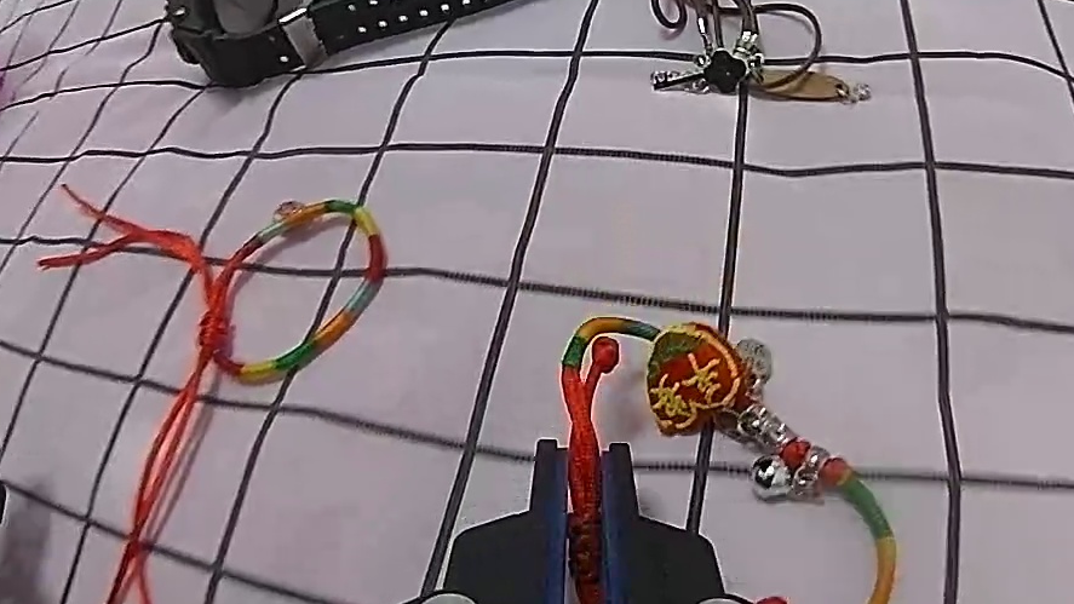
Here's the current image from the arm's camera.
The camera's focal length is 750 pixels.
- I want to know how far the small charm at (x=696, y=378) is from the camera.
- I'd say 13.6 centimetres.
